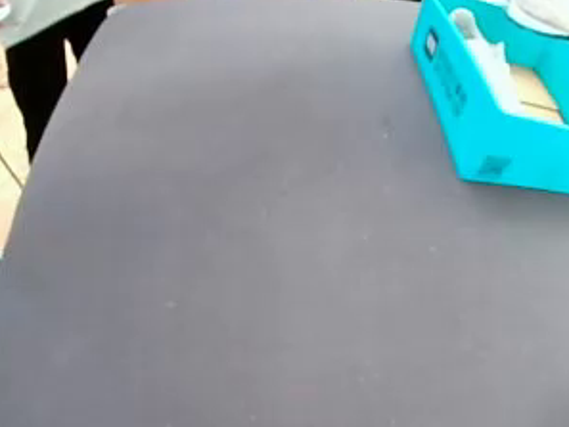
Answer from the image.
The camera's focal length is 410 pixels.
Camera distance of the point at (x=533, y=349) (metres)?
About 0.402 m.

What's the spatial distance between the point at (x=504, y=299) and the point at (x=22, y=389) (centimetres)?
Looks like 59.8 cm.

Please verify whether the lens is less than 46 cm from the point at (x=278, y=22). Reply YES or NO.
NO.

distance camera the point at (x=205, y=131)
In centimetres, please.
Maybe 58.2 cm.

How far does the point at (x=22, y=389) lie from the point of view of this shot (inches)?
Approximately 14.5 in.

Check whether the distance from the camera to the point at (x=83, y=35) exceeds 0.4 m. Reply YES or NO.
YES.

